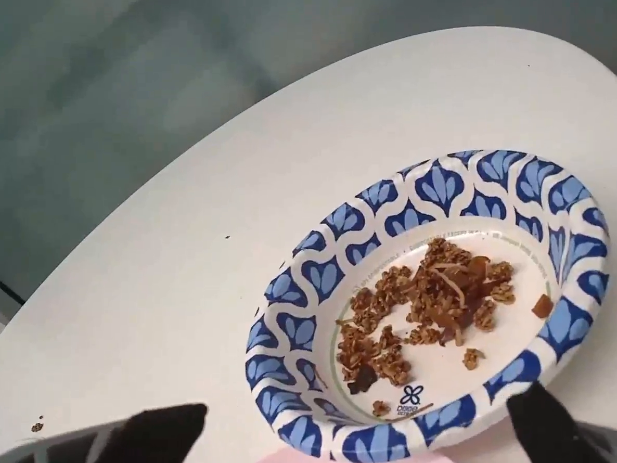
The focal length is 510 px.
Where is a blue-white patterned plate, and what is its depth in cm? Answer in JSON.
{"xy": [508, 205], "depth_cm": 25.9}
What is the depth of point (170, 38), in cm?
84.8
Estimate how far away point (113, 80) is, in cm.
90.0
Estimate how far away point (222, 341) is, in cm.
36.9
